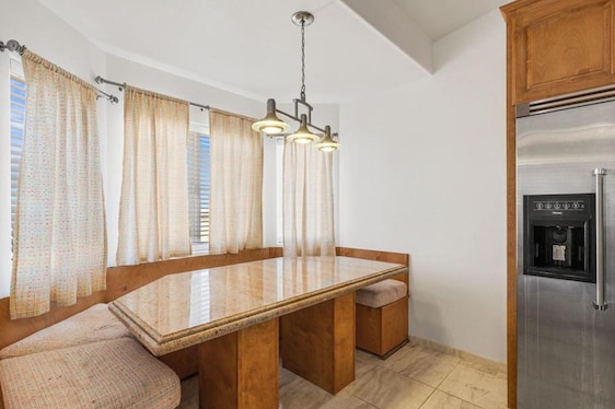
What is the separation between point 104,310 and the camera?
2060mm

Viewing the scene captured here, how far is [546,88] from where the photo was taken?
160 cm

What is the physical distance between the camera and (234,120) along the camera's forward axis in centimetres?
314

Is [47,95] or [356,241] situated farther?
[356,241]

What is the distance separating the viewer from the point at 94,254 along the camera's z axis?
2.14 metres

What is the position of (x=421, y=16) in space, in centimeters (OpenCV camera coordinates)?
(93, -152, 242)

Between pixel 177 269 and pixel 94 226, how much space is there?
0.78m

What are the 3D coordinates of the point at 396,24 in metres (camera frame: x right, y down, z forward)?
(0.68, -1.35, 2.25)

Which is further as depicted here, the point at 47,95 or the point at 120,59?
the point at 120,59

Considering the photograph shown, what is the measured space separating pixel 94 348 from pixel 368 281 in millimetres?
1539

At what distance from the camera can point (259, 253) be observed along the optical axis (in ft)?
10.9

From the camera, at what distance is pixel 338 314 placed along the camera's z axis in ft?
6.92

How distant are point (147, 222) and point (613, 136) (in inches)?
120

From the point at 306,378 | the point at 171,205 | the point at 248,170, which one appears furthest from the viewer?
the point at 248,170

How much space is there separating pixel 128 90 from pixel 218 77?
80 cm

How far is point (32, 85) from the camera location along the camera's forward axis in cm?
180

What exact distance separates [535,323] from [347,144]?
2424mm

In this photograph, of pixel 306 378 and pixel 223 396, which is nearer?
pixel 223 396

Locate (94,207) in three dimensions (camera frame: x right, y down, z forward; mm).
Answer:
(-1509, 23, 2161)

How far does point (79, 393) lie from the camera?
116 cm

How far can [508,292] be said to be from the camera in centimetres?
173

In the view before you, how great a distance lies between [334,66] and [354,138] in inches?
36.8

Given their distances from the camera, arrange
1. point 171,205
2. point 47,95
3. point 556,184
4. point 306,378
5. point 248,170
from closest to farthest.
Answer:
point 556,184 → point 47,95 → point 306,378 → point 171,205 → point 248,170
